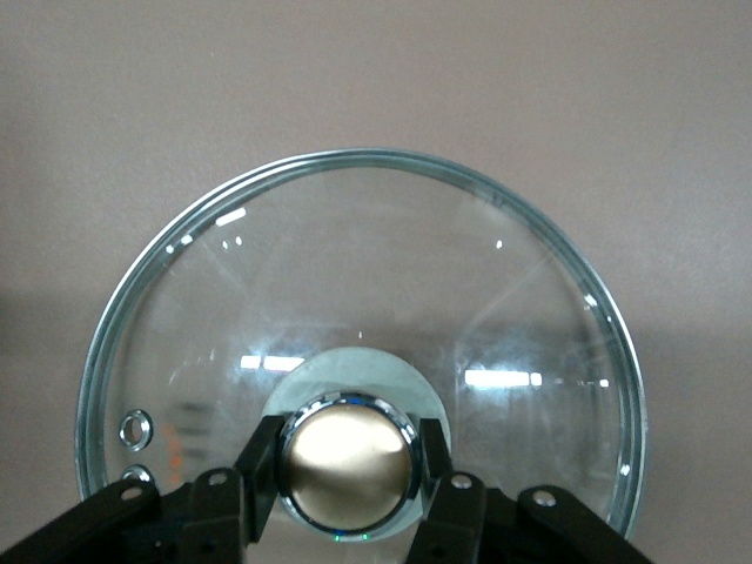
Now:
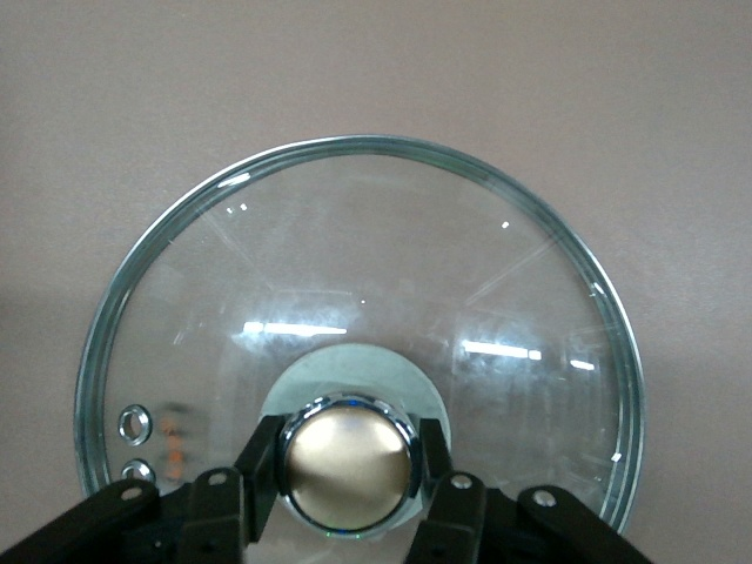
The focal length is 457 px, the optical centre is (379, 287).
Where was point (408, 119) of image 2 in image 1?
[411, 126]
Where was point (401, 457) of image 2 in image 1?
moved
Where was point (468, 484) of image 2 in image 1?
on the gripper
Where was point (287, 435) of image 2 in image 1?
moved
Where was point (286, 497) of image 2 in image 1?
moved
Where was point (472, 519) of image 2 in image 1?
on the gripper
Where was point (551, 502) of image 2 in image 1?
on the gripper
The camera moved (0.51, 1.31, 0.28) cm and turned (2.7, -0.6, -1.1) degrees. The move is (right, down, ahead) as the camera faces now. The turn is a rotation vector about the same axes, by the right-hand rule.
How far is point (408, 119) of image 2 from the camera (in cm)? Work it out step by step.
Same point in image 1: (411, 126)
Lens distortion: small
Without the rotation = (411, 126) rotated by (-2.7, 0.6, 1.1) degrees = (418, 150)
Parallax in y = 150 - 119 = 31 px
Pixels from centre = 150 - 287 = -137 px
Depth = (focal length × move down - pixels from centre × move ahead) / parallax = (457 × 1.31 - (-137) × 0.28) / 31 = (598.67 - (-38.36)) / 31 = 637.03 / 31 = 20.5 cm
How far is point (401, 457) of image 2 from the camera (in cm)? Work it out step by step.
Same point in image 1: it moved, so can't triangulate
Depth by eye ≈ 13.4 cm
